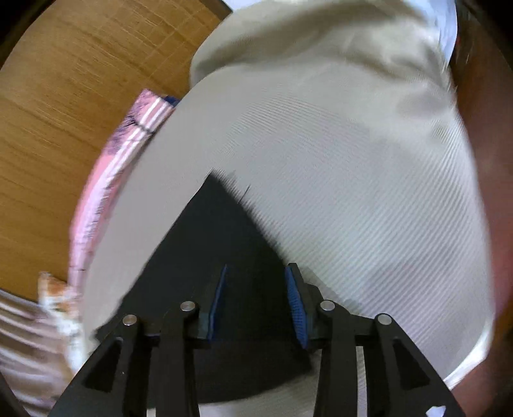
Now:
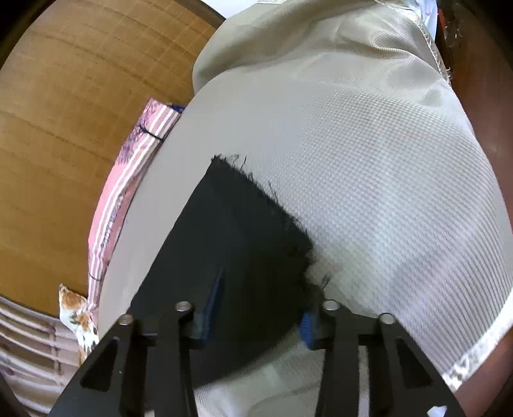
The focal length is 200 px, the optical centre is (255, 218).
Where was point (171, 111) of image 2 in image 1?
[164, 104]
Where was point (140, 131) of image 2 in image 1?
[131, 122]
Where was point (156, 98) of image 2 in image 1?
[150, 88]
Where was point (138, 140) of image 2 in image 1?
[129, 132]
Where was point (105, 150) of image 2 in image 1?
[95, 138]
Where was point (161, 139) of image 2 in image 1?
[152, 132]
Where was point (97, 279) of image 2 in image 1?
[81, 269]
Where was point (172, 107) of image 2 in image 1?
[166, 99]
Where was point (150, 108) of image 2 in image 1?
[143, 99]
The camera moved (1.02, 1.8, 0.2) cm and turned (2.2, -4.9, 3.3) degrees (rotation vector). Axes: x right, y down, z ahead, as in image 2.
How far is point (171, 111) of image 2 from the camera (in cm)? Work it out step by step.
Match in image 1: (164, 104)
Lens distortion: too large to triangulate
Estimated depth ≈ 39.9 cm
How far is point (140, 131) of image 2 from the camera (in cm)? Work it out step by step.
Match in image 1: (131, 122)
Lens distortion: too large to triangulate
Estimated depth ≈ 41.2 cm
